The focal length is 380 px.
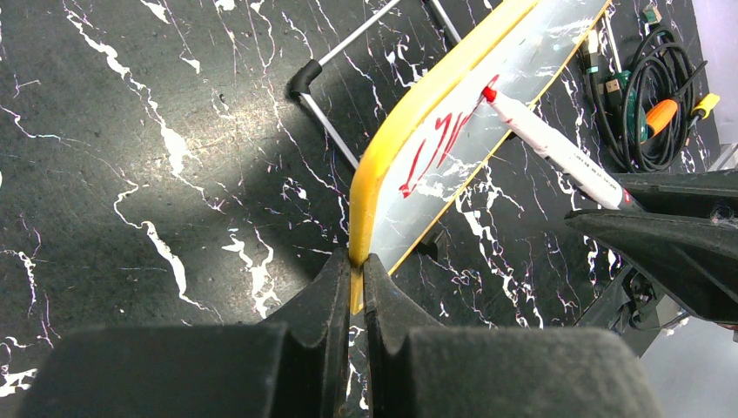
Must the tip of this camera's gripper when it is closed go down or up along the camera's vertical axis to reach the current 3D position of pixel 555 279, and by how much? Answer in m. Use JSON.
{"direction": "down", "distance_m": 0.054}

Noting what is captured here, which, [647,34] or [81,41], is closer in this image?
[81,41]

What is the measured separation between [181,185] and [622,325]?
53.2 cm

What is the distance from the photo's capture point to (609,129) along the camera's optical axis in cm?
43.2

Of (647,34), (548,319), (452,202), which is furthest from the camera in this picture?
(647,34)

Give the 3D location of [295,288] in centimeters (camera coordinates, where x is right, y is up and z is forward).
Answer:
(-4.7, -5.3, 26.3)

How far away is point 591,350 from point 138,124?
24.3 cm

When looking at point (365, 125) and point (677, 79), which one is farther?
point (677, 79)

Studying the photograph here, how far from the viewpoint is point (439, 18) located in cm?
31.8

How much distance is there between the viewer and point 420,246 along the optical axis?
0.306 metres

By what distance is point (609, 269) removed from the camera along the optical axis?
457 mm

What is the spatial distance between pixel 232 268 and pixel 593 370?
236 mm

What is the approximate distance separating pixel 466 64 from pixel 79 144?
21.1 cm

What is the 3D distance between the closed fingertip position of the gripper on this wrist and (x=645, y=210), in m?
0.121

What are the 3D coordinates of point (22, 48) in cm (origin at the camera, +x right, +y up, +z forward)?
(-17.3, 8.4, 18.9)

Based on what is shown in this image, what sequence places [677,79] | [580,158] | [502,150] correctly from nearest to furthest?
[580,158] → [502,150] → [677,79]

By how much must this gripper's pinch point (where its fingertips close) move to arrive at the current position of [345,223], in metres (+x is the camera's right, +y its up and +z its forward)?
(-0.010, 0.010, 0.131)

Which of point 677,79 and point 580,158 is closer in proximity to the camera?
point 580,158

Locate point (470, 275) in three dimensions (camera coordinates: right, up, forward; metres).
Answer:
(0.099, -0.057, 0.343)

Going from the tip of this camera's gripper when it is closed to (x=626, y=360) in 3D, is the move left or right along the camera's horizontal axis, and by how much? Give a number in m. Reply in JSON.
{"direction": "right", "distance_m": 0.025}

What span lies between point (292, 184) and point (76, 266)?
0.433 ft

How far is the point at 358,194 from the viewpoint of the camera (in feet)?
0.296

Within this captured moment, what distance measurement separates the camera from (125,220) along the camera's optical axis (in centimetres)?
21.3

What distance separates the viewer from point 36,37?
0.192 metres

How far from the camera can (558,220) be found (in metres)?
0.404

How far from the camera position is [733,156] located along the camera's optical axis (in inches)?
24.49

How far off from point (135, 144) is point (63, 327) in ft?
0.350
